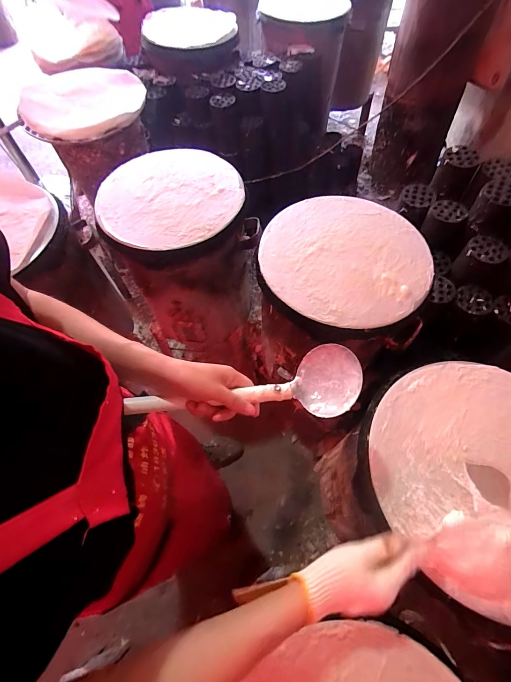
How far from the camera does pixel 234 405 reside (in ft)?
1.341

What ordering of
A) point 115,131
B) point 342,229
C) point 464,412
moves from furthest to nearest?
1. point 115,131
2. point 342,229
3. point 464,412

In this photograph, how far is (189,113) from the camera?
1.285 meters

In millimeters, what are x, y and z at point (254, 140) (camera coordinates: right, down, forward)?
(-5, -816, 1284)

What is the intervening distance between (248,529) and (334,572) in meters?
0.959

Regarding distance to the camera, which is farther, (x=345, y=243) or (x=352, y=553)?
(x=345, y=243)

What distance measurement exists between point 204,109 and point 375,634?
1.582 m

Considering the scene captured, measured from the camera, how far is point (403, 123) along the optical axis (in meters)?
1.580

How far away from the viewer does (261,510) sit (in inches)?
47.92

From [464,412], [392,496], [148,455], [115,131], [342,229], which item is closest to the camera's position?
[148,455]

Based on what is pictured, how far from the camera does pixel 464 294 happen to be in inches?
34.74

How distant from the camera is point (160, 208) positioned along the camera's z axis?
2.597ft

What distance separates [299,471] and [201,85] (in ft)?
5.171

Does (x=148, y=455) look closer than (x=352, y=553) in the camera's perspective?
No

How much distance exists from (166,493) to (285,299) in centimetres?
41.2

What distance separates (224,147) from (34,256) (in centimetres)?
96.1

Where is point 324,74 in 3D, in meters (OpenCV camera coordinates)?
(0.297, -1.141, 1.356)

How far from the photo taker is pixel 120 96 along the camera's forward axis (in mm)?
1021

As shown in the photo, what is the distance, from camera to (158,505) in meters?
0.442

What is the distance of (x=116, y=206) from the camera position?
32.13 inches

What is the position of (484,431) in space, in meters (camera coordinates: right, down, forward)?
(0.381, 0.150, 0.525)

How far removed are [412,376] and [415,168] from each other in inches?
66.50
